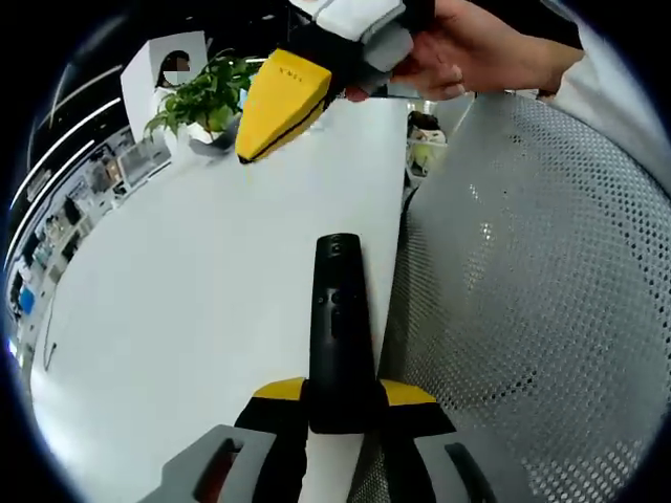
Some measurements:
Find a white table. Give the pixel, then the depth in cm.
x=189, y=315, 16.1 centimetres
Find a remote control and give the pixel.
x=339, y=326
